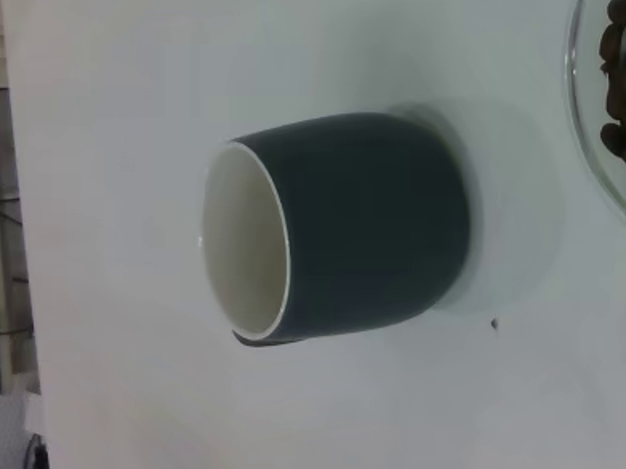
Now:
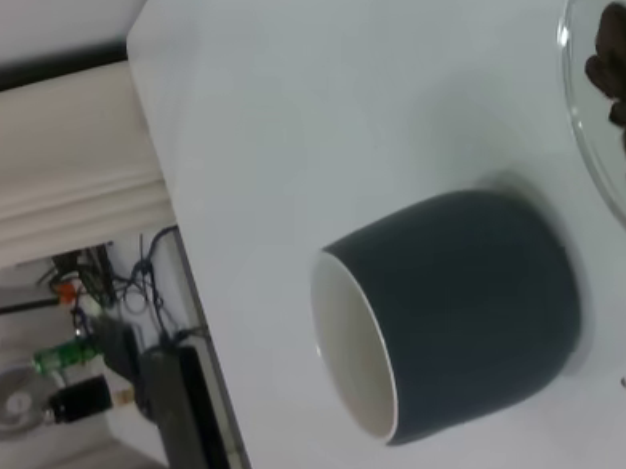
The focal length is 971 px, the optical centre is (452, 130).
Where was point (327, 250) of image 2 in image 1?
[238, 141]
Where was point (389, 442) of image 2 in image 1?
[260, 339]
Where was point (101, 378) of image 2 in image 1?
out of view
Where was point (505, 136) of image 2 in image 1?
[430, 71]
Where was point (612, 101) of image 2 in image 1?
[611, 59]
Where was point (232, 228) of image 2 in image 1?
[80, 103]
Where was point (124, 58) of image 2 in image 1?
out of view
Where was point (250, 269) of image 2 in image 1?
[91, 149]
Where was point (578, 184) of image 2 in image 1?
[498, 131]
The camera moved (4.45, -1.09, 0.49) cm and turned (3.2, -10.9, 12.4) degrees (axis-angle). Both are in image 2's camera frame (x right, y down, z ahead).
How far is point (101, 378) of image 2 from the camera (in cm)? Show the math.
In image 1: out of view, so can't triangulate
Estimated depth ~ 238.0 cm
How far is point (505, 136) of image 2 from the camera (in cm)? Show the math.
In image 1: (430, 71)
Lens distortion: small
Corrected for the turn = (430, 71) rotated by (-3.2, 10.9, -12.4) degrees = (608, 111)
Disparity in x = 608 - 505 = 103 px
Pixels from centre = 608 - 452 = 156 px
Depth = (focal length * move right - pixels from centre * move ahead) / disparity = (971 * 4.45 - 156 * 0.49) / 103 = (4320.95 - 76.44) / 103 = 4244.51 / 103 = 41.2 cm
